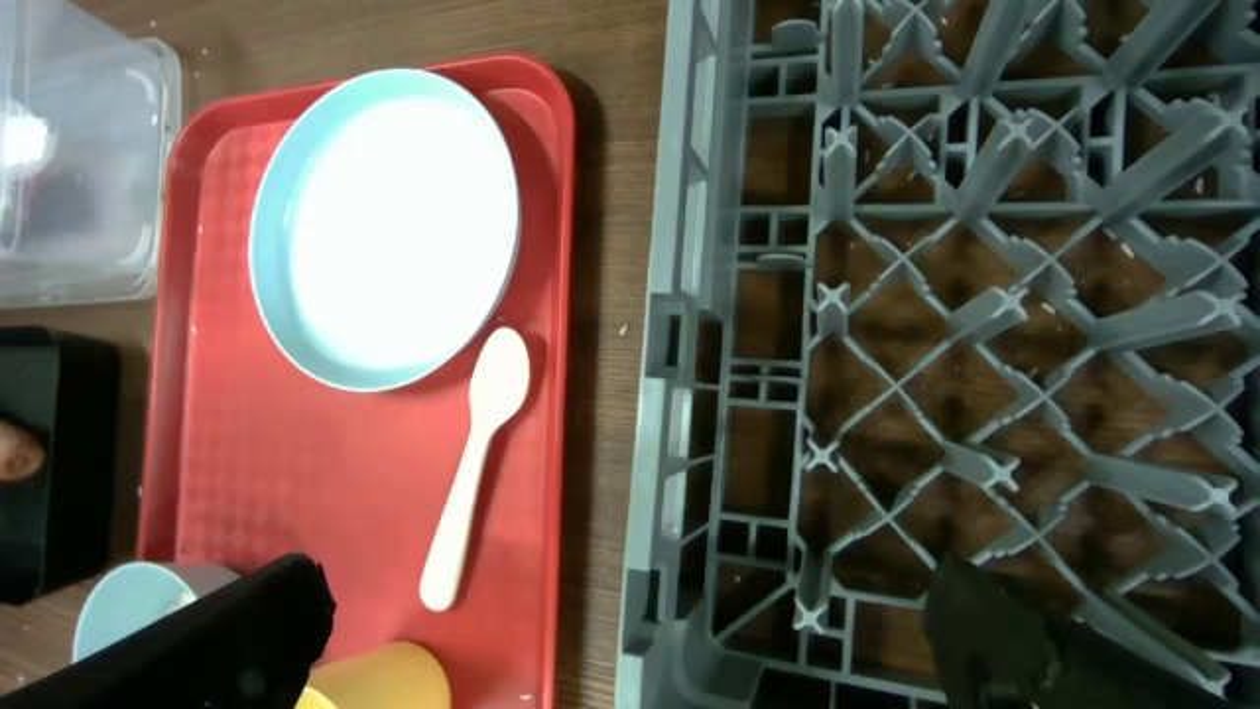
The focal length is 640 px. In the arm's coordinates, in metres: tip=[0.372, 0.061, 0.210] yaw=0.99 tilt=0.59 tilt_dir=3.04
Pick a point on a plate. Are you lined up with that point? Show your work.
Plate: pixel (388, 227)
Spot straight below the gripper: (760, 468)
Offset right in the picture ≈ -0.218 m
Offset up in the picture ≈ 0.134 m
Picture right, in the arm's axes = (cos(yaw), sin(yaw)) = (cos(0.99), sin(0.99)) = (0.549, 0.836)
Picture up, in the arm's axes = (-sin(yaw), cos(yaw)) = (-0.836, 0.549)
Move = offset right · picture right + offset up · picture up = -0.218 · (0.549, 0.836) + 0.134 · (-0.836, 0.549) = (-0.232, -0.109) m
Target = tip + move = (0.372, 0.061) + (-0.232, -0.109) = (0.140, -0.048) m
Distance to move = √((-0.232)² + (-0.109)²) = 0.256 m
Lined up (within 0.02 m)? 0.256 ≥ 0.02, so no
